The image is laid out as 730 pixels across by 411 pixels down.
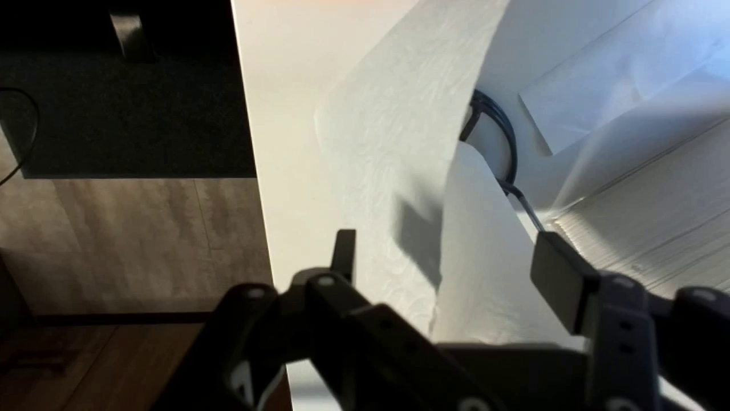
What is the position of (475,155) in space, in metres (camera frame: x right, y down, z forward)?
(0.095, -0.046, 0.373)

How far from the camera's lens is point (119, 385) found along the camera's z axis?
1.381 m

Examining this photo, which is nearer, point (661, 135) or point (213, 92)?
point (661, 135)

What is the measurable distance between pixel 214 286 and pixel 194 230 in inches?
10.45

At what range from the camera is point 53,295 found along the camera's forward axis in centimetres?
164.4

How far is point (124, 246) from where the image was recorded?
1533 mm

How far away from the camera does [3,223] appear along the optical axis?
1.470 metres

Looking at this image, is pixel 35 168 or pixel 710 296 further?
pixel 35 168

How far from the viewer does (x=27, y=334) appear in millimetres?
1606

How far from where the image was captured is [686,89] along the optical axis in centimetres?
39.9

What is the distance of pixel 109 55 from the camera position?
1.167m

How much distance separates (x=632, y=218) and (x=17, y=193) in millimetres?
1754

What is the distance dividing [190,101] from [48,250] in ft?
2.761

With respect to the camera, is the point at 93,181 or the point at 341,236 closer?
the point at 341,236

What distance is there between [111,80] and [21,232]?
72.8 centimetres

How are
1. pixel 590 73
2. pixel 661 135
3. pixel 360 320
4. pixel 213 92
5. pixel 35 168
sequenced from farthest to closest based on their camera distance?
pixel 35 168 > pixel 213 92 > pixel 661 135 > pixel 590 73 > pixel 360 320

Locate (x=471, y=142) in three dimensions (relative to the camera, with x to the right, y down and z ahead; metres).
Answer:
(0.103, -0.065, 0.418)

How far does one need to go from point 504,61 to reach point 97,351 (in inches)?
67.47

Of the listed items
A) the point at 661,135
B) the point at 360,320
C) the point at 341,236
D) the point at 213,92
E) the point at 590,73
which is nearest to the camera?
the point at 360,320

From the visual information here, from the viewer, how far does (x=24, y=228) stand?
1.481 meters

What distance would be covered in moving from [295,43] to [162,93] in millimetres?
1035

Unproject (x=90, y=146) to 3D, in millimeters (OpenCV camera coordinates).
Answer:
(-875, -193, 1321)

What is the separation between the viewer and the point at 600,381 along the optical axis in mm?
74
